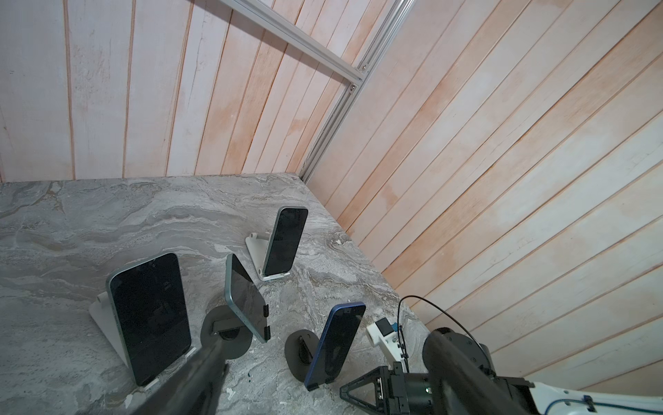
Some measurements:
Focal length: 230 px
End to end, the dark phone at (291, 218) spans about 0.146 m.
From the camera's viewpoint, the closer of the white stand at (256, 244) and the dark phone at (291, 218) is the dark phone.
The camera is separated from the black round-based stand at (302, 340) by 0.444 m.
